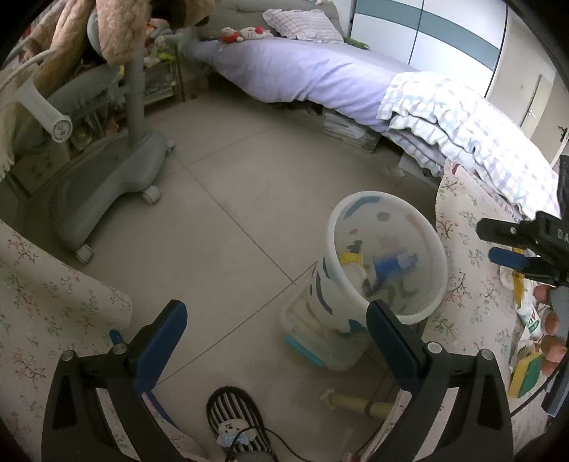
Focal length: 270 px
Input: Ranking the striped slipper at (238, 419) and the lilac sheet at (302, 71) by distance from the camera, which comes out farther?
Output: the lilac sheet
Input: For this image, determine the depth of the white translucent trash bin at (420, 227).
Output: 28.1 centimetres
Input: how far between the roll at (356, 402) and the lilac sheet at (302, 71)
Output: 97.5 centimetres
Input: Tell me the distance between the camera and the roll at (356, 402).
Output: 30.2 centimetres
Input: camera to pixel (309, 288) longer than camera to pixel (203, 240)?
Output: no
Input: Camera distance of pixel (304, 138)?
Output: 89.2 centimetres
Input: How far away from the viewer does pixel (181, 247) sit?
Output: 56.4 centimetres
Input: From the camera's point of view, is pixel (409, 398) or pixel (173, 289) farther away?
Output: pixel (173, 289)
